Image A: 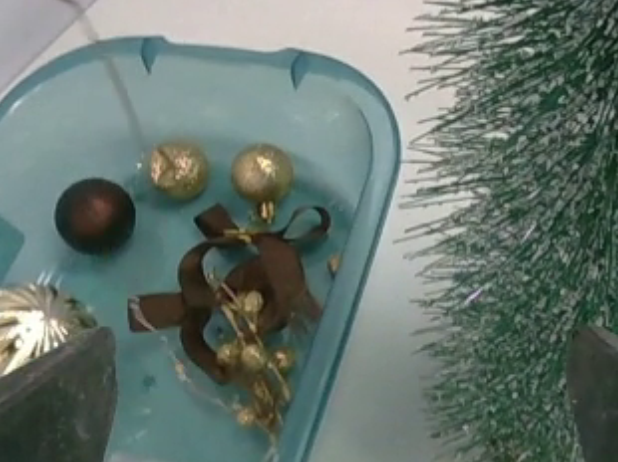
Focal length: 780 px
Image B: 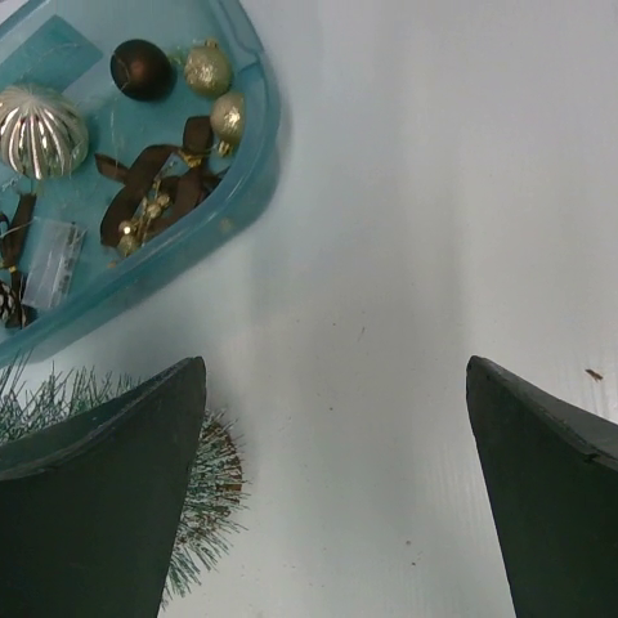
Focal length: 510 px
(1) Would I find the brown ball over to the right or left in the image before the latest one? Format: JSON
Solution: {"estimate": "left"}
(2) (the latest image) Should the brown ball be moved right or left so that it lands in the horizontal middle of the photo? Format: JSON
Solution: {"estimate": "right"}
